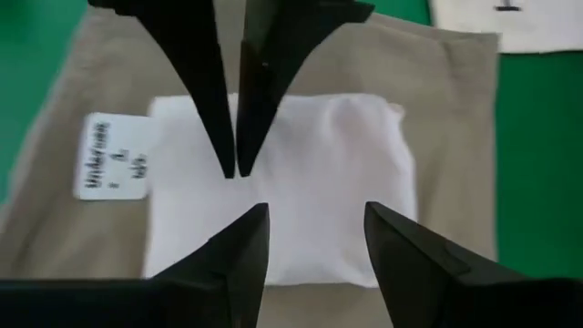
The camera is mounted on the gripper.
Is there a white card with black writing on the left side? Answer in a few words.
Yes, there is
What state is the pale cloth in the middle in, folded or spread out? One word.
Folded
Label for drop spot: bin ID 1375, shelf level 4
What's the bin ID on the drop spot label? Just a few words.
Bin ID 1375
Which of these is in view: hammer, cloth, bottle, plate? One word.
Cloth
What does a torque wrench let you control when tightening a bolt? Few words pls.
The tightening torque applied
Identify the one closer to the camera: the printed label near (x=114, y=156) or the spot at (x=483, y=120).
the printed label near (x=114, y=156)
